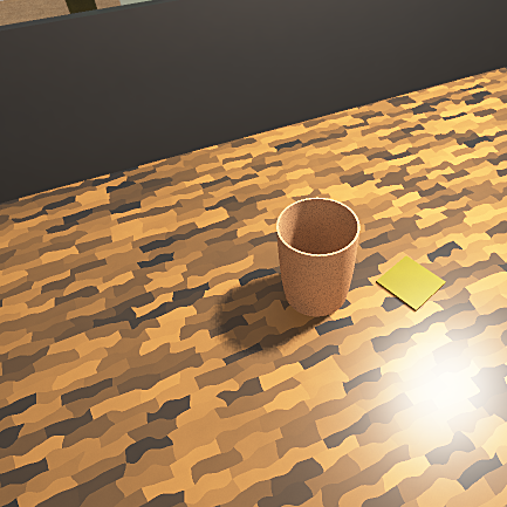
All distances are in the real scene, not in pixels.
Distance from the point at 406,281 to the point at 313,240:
10 centimeters
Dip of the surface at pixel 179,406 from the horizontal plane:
0 degrees
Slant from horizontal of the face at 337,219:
90 degrees
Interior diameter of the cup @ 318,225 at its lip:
7 centimeters
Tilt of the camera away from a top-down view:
42 degrees
